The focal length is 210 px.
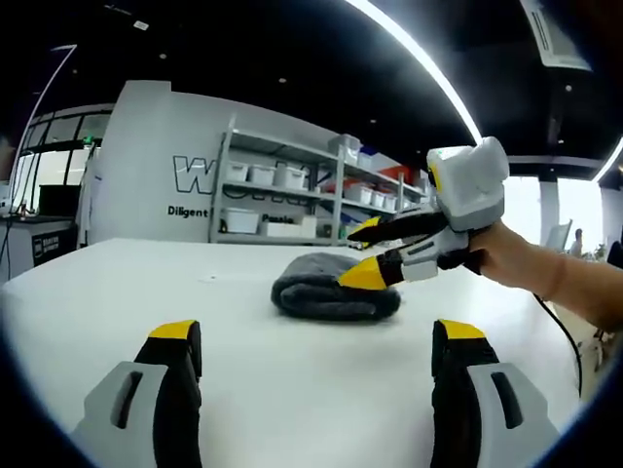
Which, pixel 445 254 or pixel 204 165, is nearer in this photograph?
pixel 445 254

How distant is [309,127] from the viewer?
3.177m

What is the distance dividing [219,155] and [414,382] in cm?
286.4

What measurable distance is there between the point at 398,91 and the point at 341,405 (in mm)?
3249

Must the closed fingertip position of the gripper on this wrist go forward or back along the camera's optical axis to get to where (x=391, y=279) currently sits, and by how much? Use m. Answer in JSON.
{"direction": "forward", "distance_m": 0.062}

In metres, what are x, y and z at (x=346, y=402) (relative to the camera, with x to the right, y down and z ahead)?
(0.023, 0.127, 0.115)

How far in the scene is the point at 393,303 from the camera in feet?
0.853

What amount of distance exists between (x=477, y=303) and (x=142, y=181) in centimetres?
289.3

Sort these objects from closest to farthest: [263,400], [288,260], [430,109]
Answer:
[263,400], [288,260], [430,109]

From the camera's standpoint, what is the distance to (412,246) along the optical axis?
18.3 cm

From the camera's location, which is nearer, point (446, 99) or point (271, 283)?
point (271, 283)

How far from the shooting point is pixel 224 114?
7.693 feet

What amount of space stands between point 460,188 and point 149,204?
273.9 centimetres

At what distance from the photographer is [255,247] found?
93.4 centimetres

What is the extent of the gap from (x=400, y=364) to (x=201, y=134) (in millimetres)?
2938

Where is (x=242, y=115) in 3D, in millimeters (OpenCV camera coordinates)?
(-1039, -1685, 2507)

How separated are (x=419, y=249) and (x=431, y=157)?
88 mm

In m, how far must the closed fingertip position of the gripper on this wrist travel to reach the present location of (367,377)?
0.094

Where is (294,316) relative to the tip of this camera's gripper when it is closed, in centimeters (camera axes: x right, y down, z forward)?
(-2.6, 6.6, 14.7)

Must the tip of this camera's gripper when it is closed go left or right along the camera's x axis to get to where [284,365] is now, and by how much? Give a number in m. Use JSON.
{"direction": "left", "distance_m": 0.025}

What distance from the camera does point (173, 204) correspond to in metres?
2.087

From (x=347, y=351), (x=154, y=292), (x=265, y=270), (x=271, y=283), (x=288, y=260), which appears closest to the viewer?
(x=347, y=351)

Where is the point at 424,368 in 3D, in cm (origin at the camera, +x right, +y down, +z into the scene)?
(10.9, 13.3, 15.0)

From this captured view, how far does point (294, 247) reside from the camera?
107.3 centimetres

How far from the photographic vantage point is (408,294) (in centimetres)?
39.5

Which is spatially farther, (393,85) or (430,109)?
(430,109)

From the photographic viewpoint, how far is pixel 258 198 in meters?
2.754
